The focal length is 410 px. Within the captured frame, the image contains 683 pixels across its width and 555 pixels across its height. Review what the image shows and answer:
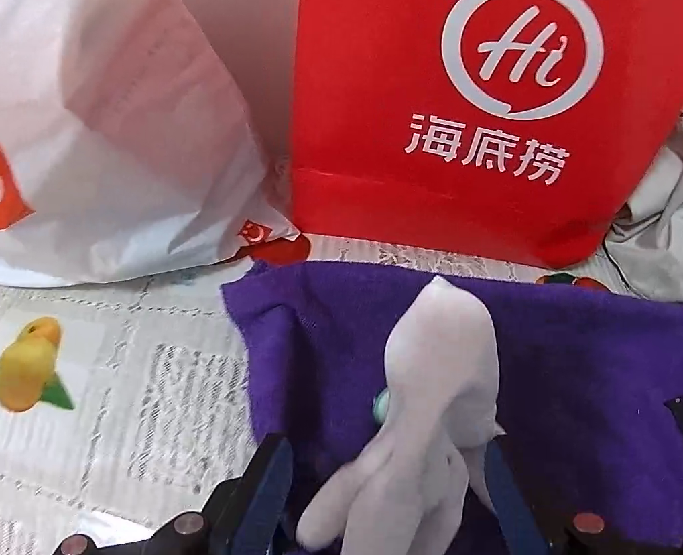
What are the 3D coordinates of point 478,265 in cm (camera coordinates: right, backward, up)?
(9.7, -28.2, 1.0)

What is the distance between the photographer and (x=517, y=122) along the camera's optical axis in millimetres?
204

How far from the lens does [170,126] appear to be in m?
0.178

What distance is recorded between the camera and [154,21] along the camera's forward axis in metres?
0.144

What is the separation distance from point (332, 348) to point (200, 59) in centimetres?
16.9

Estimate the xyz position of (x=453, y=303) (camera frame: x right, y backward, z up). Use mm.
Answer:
(47, -168, -10)

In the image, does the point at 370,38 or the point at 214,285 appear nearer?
the point at 370,38

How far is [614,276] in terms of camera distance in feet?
0.998

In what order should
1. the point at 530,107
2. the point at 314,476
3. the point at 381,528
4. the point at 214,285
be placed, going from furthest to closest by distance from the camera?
1. the point at 214,285
2. the point at 530,107
3. the point at 314,476
4. the point at 381,528

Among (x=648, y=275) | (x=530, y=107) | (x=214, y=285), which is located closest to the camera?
(x=530, y=107)

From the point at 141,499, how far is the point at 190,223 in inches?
5.79

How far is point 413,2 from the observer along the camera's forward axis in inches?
6.46

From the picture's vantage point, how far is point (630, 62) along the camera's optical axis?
0.161 m

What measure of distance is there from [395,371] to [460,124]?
142 millimetres

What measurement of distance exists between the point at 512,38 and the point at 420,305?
0.469 feet

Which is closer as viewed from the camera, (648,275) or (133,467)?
(133,467)

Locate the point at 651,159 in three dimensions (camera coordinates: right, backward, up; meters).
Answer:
(0.195, -0.204, 0.086)

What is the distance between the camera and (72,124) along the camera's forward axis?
12.9 cm

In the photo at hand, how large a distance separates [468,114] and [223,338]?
0.183 m

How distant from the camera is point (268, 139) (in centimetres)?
26.5

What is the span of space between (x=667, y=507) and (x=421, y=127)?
0.275m

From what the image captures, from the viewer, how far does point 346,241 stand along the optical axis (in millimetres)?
287
